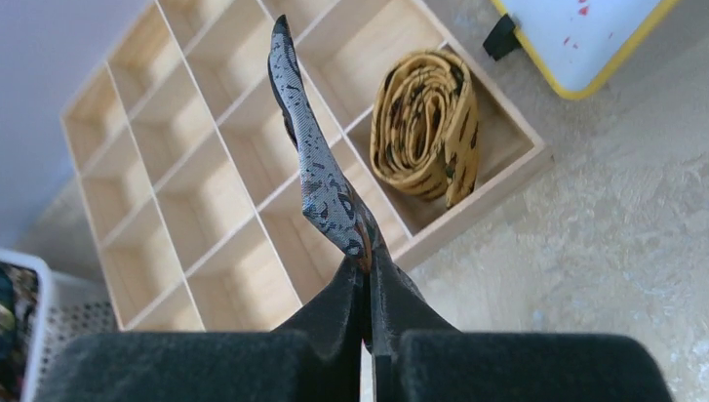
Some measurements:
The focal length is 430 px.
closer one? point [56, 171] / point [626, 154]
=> point [626, 154]
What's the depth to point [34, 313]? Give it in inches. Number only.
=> 19.4
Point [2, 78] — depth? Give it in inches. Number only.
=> 21.0
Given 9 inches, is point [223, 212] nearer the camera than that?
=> no
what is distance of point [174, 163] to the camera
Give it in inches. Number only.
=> 20.1
